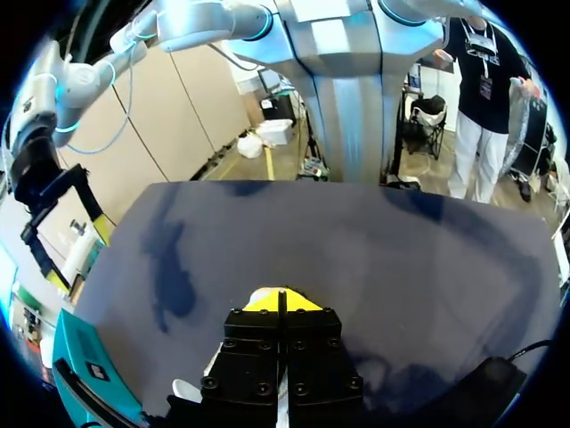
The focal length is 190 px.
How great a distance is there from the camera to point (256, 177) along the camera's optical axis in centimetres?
192.6

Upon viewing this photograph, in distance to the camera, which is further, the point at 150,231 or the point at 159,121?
the point at 159,121

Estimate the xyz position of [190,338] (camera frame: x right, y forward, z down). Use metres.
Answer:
(-0.164, 0.253, 0.211)

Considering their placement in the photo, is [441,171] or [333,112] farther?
[441,171]

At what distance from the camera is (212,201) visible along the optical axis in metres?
0.491

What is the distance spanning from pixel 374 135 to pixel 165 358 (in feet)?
2.777

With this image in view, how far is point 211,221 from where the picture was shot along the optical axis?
43.6cm

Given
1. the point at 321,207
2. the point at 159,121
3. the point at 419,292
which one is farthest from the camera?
the point at 159,121

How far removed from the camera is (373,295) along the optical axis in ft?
0.784

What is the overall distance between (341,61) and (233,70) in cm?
266.0

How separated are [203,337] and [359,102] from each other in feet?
2.316

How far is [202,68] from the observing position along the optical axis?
5.541ft

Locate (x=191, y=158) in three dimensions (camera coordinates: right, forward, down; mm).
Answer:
(-1165, 2115, -767)

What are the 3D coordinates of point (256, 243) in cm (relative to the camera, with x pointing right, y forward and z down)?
(-5.1, 35.7, 4.9)

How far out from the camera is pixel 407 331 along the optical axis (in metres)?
0.186

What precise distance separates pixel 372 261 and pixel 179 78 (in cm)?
252.7

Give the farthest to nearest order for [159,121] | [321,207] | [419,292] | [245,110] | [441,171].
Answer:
1. [245,110]
2. [159,121]
3. [441,171]
4. [321,207]
5. [419,292]

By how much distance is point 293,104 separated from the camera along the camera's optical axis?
231.8 cm

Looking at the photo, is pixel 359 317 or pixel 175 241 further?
pixel 175 241

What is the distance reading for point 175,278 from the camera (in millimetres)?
348

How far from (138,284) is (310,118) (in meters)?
0.809

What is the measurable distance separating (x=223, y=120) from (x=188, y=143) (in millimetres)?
672

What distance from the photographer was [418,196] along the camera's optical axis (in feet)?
1.070
